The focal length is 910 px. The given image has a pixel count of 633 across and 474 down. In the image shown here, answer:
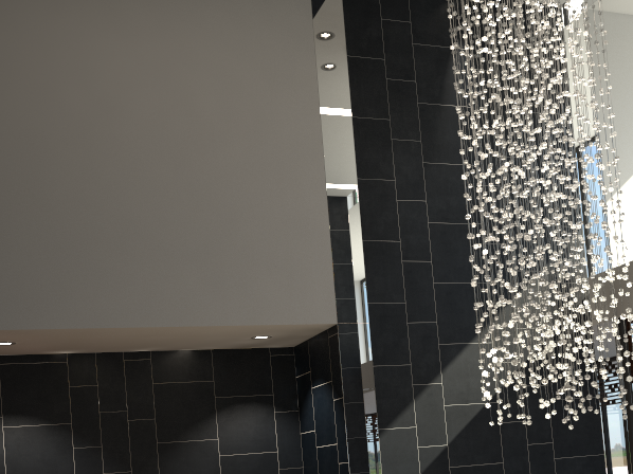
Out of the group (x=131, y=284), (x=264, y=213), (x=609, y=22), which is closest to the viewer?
(x=131, y=284)

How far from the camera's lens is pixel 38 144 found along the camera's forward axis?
753 centimetres

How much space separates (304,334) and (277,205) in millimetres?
1213

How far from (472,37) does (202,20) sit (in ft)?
8.47

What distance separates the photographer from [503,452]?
810 centimetres

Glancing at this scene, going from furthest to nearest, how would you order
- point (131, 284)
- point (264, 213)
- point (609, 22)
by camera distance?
point (609, 22)
point (264, 213)
point (131, 284)

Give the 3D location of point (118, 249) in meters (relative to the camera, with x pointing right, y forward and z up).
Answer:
(-1.58, 7.49, -0.11)

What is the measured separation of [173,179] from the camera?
25.6 ft

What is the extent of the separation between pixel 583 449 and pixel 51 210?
5.18 meters

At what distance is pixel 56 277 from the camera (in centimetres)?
728

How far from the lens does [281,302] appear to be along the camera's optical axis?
25.6 feet

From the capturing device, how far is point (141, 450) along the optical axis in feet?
27.4

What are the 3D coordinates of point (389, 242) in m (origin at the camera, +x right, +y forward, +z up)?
(0.65, 8.28, -0.06)

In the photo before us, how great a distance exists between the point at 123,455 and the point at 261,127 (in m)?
3.19

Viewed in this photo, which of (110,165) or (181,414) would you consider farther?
(181,414)

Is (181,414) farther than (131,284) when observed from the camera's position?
Yes

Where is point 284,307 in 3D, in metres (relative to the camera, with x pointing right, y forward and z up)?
(-0.27, 7.80, -0.60)

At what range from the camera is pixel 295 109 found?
8328mm

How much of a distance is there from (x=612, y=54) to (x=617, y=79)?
26 cm

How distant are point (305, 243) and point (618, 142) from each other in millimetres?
3565

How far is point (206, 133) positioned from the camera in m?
8.00

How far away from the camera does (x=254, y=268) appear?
7.82 metres

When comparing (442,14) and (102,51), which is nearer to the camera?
(102,51)
